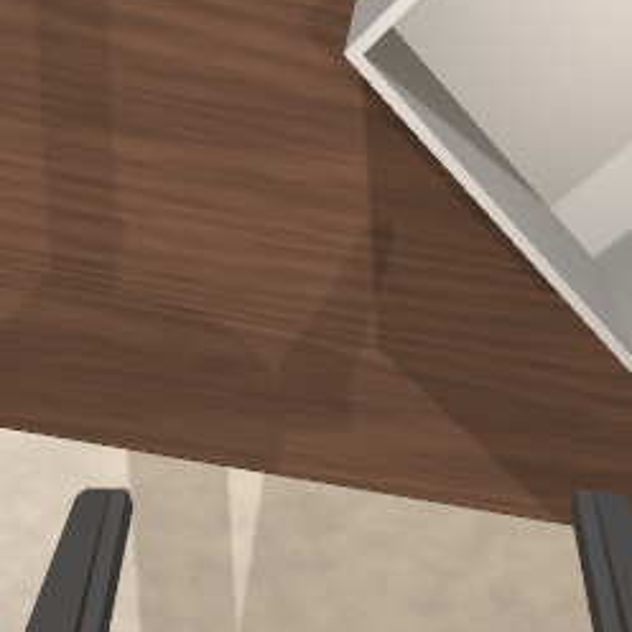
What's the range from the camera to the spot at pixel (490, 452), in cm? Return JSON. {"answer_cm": 26.5}
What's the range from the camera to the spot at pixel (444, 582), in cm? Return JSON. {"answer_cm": 124.6}
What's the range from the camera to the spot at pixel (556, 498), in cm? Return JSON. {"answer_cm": 27.0}
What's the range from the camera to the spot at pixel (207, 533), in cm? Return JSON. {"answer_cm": 123.9}
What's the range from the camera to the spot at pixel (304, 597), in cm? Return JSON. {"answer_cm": 128.1}
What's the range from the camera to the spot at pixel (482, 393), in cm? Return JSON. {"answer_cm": 25.6}
